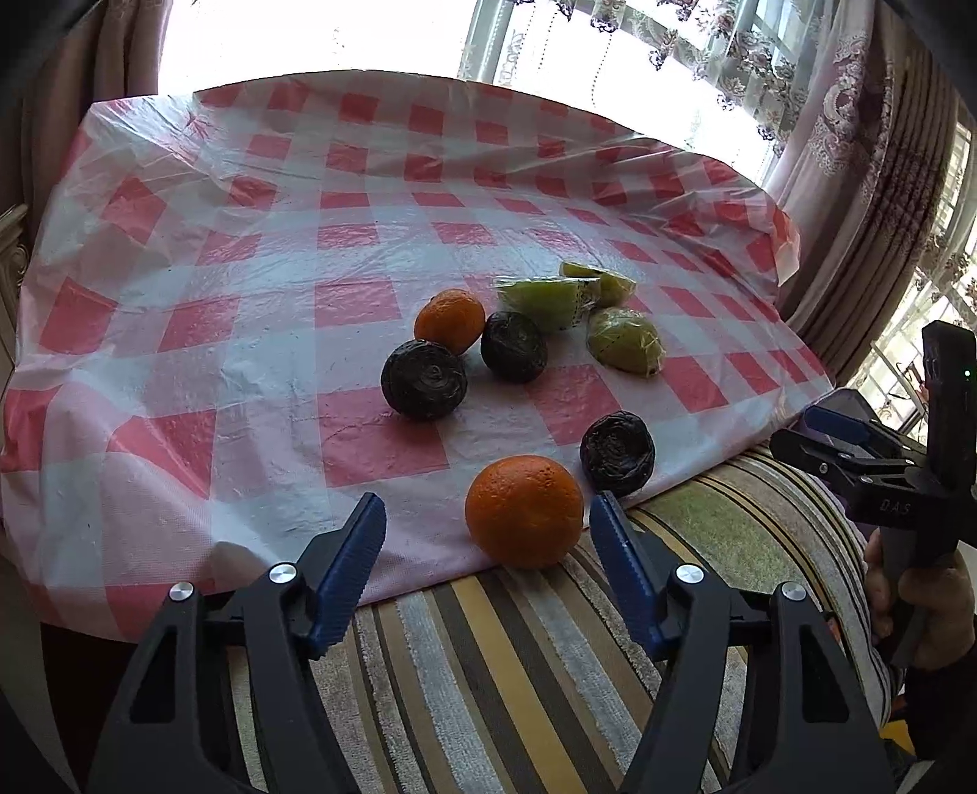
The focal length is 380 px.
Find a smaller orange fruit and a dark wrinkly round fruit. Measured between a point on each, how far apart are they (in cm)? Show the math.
Smaller orange fruit: at (450, 321), depth ≈ 19.0 cm
Dark wrinkly round fruit: at (616, 454), depth ≈ 17.0 cm
Offset across the image ≈ 10.4 cm
Depth offset = 19.0 - 17.0 = 2.0 cm
Distance = √(offset across the image² + depth offset²) = √(10.4² + 2.0²) = 10.6 cm
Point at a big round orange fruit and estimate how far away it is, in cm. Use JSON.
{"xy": [524, 510], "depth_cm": 12.4}
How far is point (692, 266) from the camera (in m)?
0.48
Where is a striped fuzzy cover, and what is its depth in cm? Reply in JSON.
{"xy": [519, 683], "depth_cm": 9.6}
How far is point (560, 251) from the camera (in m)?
0.36
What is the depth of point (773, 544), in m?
0.14
